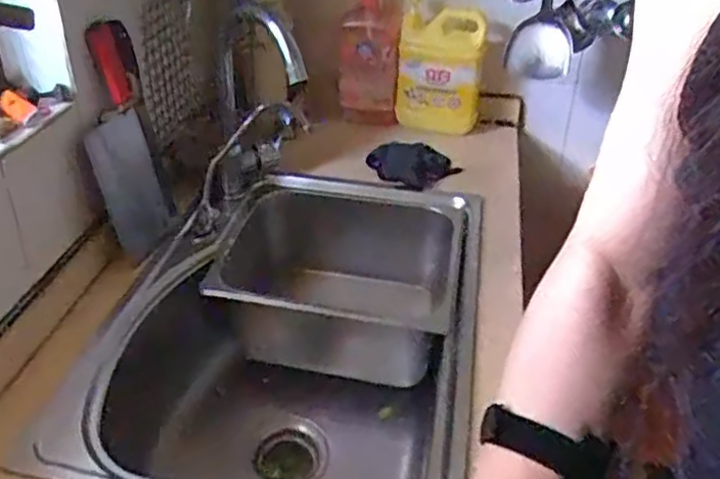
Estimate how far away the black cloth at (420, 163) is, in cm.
107.7
